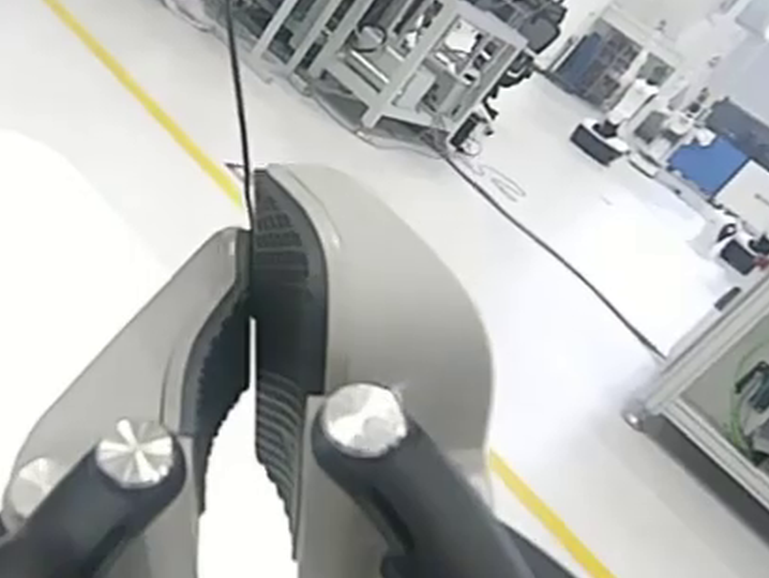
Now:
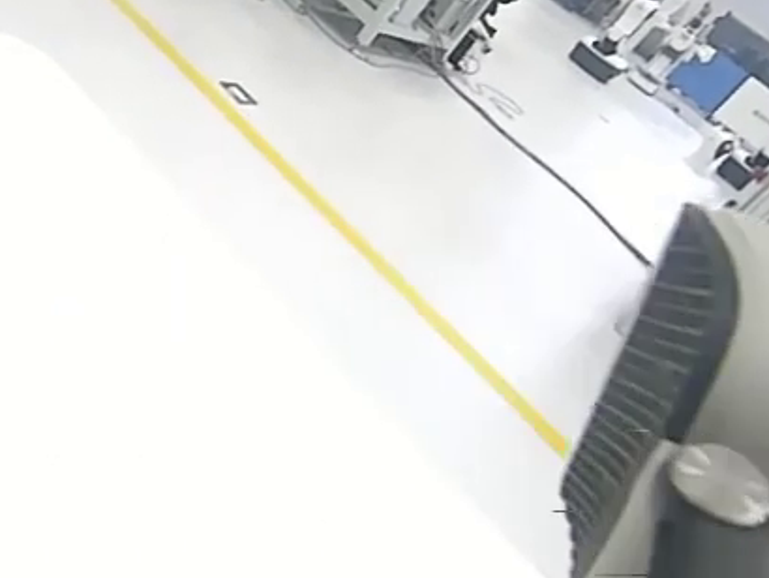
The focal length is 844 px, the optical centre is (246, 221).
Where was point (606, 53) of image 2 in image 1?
[607, 136]
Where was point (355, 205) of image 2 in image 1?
hidden
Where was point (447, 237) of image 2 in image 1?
hidden
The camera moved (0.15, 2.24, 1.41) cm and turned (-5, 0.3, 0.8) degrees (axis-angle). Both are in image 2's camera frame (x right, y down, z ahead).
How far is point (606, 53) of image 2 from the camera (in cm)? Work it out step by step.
Same point in image 1: (607, 136)
Lens distortion: small
With the camera's turn undone = (607, 136) rotated by (5, -0.3, -0.8) degrees = (605, 56)
Parallax in y = 56 - 53 = 3 px, too small to triangulate
Estimated depth ≈ 638.0 cm
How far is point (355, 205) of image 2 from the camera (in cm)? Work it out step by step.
Same point in image 1: hidden, so can't triangulate
Estimated depth ≈ 273.1 cm
